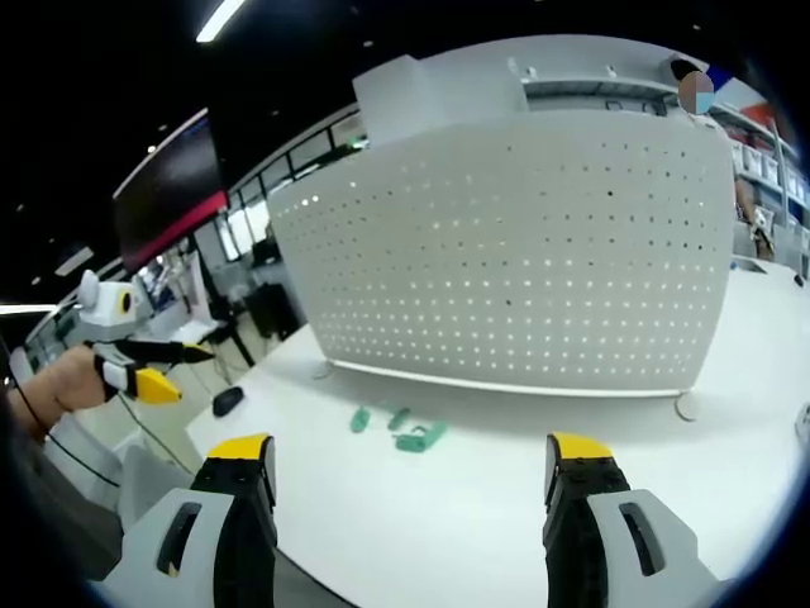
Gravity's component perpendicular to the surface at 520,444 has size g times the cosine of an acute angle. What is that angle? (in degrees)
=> 0°
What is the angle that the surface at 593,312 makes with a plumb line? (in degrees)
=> 1°
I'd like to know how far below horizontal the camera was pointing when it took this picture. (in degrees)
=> 22°
